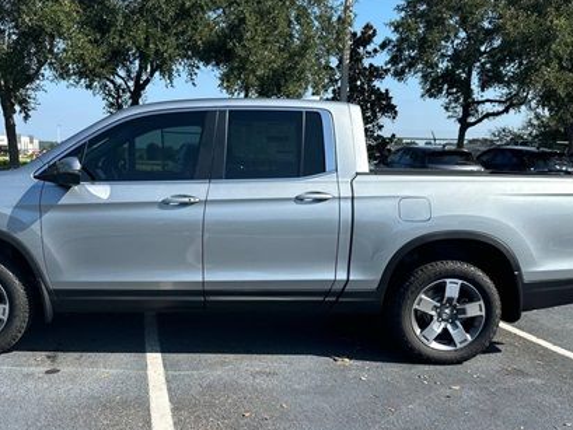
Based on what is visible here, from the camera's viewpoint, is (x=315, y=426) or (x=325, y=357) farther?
(x=325, y=357)

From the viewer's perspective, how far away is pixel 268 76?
57.6 feet

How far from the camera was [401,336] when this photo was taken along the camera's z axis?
16.5 ft

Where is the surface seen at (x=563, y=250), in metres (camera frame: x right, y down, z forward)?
(1.99, 0.26, 5.14)

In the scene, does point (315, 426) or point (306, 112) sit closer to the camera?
point (315, 426)

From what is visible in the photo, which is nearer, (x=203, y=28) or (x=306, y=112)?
(x=306, y=112)

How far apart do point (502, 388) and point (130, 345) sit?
274 centimetres

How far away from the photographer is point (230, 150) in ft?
15.9

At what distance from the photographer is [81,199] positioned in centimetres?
466

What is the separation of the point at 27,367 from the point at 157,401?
112 centimetres

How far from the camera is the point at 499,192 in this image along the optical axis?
502cm

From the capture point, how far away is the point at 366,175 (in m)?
4.93

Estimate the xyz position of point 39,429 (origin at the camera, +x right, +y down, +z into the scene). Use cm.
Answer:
(-140, 122, 371)

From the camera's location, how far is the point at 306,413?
4.12 m

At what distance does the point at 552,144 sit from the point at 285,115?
108 feet

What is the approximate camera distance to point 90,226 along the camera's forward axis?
467cm

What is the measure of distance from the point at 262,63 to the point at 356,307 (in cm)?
1287

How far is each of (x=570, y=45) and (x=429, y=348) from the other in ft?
64.6

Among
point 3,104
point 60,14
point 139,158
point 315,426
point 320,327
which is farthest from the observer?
point 3,104

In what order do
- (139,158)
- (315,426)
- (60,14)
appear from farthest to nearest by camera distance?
(60,14) > (139,158) > (315,426)

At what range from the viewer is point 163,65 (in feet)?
57.0

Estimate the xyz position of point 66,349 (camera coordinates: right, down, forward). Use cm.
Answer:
(-169, 103, 507)

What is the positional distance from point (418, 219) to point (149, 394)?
2.21m
